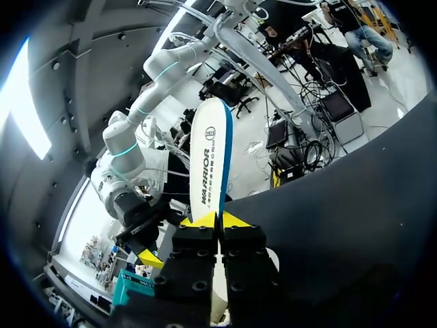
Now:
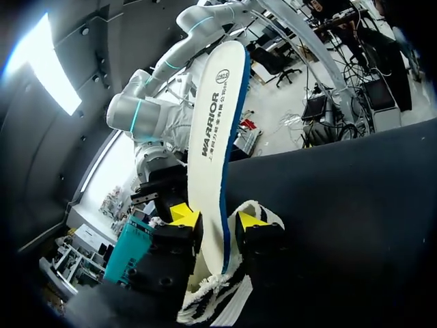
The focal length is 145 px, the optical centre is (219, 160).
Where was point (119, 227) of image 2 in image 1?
[104, 278]
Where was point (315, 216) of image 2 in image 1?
[301, 240]
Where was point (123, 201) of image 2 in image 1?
[102, 251]
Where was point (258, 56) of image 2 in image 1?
[216, 90]
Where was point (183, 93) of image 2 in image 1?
[149, 137]
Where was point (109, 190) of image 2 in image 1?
[87, 240]
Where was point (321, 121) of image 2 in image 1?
[285, 146]
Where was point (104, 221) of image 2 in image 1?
[87, 271]
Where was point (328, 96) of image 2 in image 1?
[288, 119]
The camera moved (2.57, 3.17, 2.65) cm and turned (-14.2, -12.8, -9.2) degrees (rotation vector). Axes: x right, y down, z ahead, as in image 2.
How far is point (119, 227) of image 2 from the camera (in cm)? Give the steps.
In image 1: (104, 278)
Lens distortion: too large to triangulate
Estimated depth: about 316.5 cm
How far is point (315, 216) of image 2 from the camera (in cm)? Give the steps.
In image 1: (301, 240)
Lens distortion: too large to triangulate
Estimated depth: about 13.8 cm
